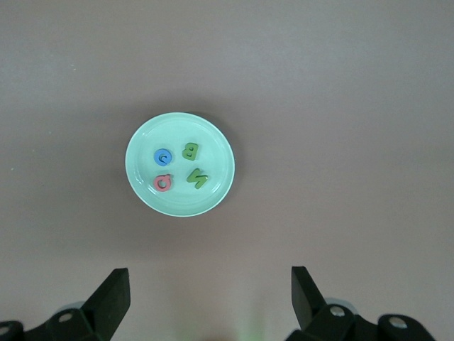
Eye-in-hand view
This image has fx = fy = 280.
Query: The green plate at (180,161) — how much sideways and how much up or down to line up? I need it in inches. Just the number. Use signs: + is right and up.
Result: [-3.0, +1.5]
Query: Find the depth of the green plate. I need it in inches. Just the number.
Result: 20.3
